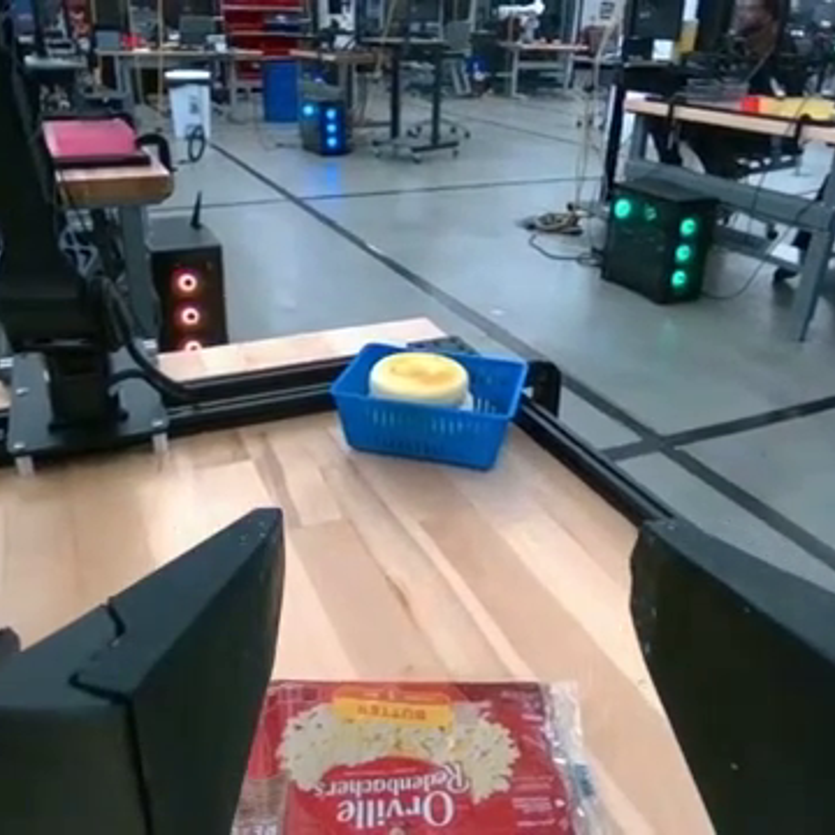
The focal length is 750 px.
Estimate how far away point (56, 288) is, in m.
0.56
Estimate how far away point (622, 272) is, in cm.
363.7
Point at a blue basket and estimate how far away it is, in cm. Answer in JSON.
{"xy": [434, 432], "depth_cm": 62.0}
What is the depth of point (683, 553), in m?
0.09
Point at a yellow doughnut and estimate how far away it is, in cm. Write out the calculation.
Position in the image: (420, 379)
Endpoints: (372, 373), (467, 382)
Span in the image = sqrt((467 - 372)^2 + (382 - 373)^2) = 95 px
True span ≈ 8.0 cm
Distance from the camera = focal length * true span / span in the image = 750 * 8.0 / 95 = 63.2 cm
